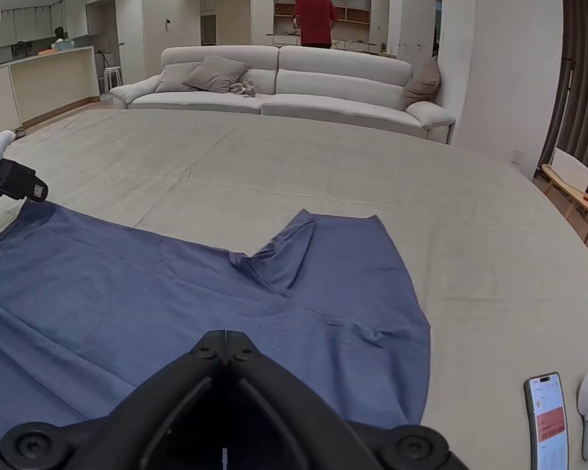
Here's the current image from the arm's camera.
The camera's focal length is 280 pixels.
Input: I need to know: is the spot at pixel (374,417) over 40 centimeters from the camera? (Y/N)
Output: N.
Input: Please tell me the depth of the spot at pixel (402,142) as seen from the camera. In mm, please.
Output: Approximately 865 millimeters.
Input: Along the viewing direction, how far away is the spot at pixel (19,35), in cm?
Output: Approximately 244.9 centimeters.
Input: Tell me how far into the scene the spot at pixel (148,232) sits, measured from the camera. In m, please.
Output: Approximately 0.365 meters.
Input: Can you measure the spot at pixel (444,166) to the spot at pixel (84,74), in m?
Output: Approximately 4.754 meters.
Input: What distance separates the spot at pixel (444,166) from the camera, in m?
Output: Approximately 0.734 meters.
